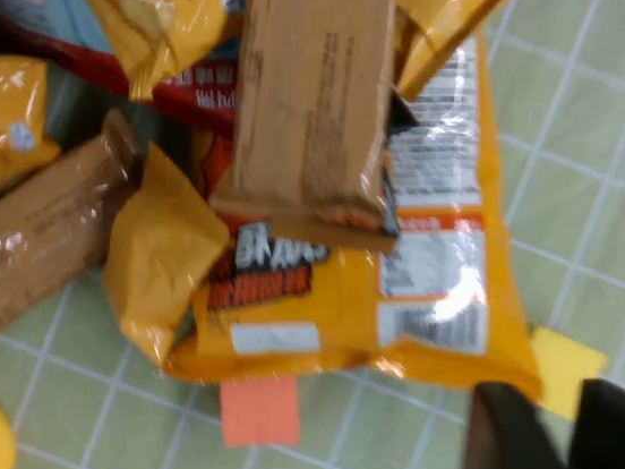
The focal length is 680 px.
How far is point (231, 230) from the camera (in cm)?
29.9
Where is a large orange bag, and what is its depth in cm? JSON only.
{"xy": [373, 306], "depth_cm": 30.1}
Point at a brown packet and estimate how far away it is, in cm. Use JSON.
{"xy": [310, 104], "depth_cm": 23.5}
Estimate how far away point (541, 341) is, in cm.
36.1
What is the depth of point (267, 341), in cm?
30.3
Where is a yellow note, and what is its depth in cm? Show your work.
Position in the image: (568, 369)
Edge pixels: (543, 407), (572, 340)
Span in the image = √((572 - 543)² + (407 - 340)²) = 73 px
Physical span ≈ 3.8 cm
Depth = focal length × physical span / span in the image = 680 × 3.8 / 73 = 35.4 cm
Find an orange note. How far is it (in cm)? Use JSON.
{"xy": [257, 412], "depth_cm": 32.6}
